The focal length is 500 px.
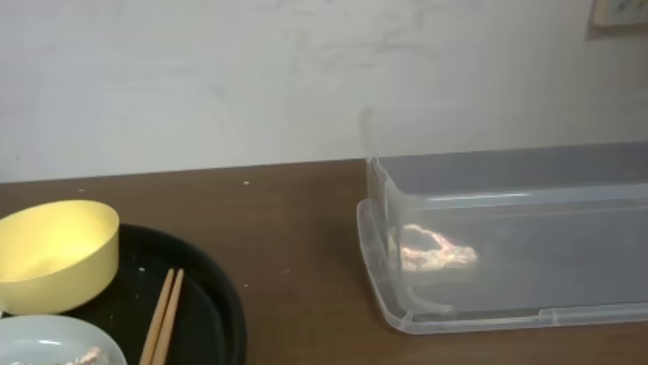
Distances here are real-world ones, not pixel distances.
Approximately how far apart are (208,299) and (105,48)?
341mm

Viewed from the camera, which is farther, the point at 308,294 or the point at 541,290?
the point at 308,294

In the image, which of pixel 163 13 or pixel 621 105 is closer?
pixel 163 13

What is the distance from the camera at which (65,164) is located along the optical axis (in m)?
0.611

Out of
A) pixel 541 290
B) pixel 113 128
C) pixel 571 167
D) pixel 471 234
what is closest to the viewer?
pixel 471 234

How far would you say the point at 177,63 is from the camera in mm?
571

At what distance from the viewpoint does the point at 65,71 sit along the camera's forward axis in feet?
1.849

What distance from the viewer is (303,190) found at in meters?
0.561

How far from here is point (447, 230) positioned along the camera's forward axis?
31.2cm

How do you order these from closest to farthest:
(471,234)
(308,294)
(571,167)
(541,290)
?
(471,234) < (541,290) < (308,294) < (571,167)

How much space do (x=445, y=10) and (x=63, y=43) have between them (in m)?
0.425

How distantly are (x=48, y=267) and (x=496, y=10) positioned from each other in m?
0.525

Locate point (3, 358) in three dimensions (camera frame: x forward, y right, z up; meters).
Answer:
(0.317, -0.219, -0.120)

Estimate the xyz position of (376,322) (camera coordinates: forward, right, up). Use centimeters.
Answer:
(35.8, 3.7, -10.1)

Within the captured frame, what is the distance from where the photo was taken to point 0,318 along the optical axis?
359 mm

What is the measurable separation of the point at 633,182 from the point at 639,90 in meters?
0.157

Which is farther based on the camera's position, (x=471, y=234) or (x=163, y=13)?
(x=163, y=13)

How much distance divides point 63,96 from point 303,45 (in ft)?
0.946

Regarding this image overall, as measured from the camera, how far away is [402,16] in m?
0.569

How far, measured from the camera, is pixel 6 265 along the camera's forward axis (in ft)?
1.275

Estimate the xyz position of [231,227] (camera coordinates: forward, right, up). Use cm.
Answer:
(49.3, -9.3, -4.5)

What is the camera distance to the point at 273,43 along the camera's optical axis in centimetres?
57.0

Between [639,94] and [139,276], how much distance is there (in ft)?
1.975
